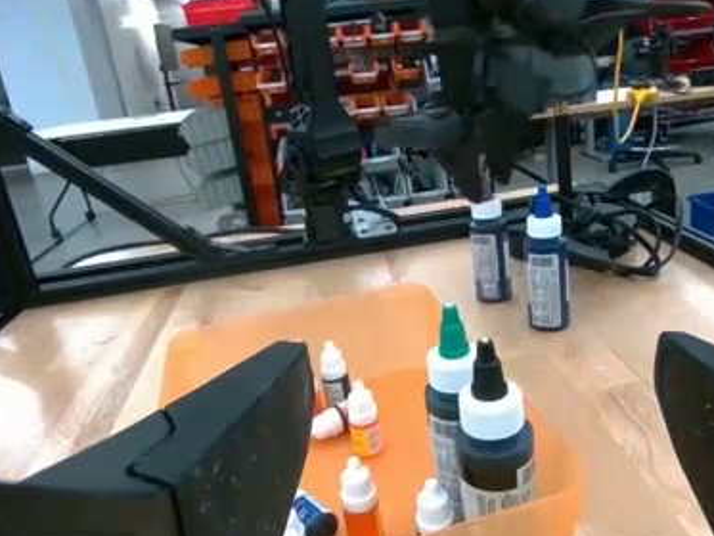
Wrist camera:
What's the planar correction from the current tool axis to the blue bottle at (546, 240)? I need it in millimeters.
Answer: 82 millimeters right / 109 millimeters down
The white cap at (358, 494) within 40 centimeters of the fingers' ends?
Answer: yep
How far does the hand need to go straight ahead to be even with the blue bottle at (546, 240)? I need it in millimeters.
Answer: 365 millimeters
